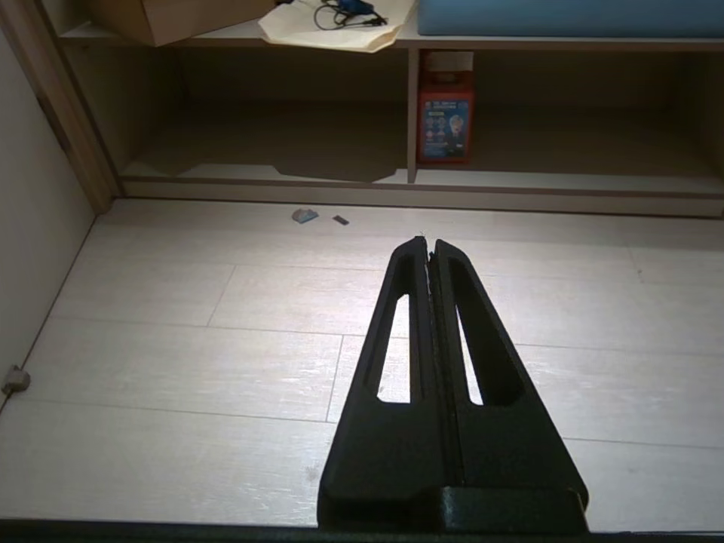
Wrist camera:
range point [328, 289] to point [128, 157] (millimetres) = 720
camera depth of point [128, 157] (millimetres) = 1360
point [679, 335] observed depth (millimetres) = 922
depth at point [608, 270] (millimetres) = 1069
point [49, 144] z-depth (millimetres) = 1135
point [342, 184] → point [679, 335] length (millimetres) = 825
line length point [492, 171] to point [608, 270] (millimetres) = 386
